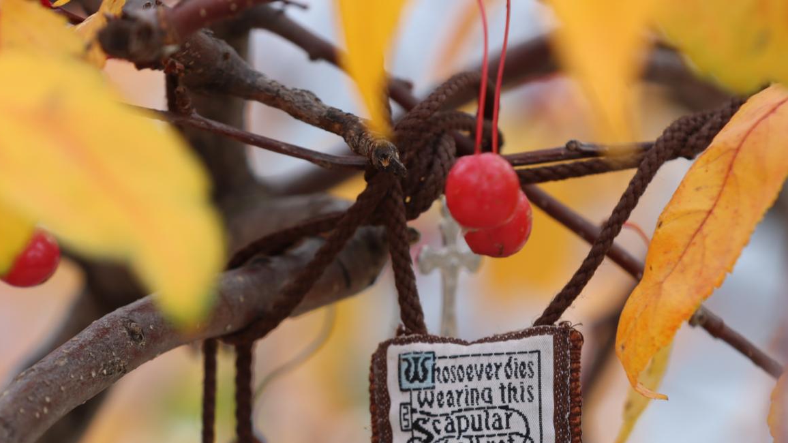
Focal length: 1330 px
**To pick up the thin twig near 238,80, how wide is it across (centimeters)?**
It's about 0.4 centimeters across.

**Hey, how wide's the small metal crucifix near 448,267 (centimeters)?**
Best guess: 0.9 centimeters.

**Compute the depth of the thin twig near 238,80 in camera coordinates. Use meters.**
Depth: 0.162 meters.

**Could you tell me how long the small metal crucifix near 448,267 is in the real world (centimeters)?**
That's around 2.0 centimeters.

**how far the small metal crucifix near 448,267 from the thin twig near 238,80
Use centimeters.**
Just about 4.7 centimeters.

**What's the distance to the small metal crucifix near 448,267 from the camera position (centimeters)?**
Roughly 19.2 centimeters.

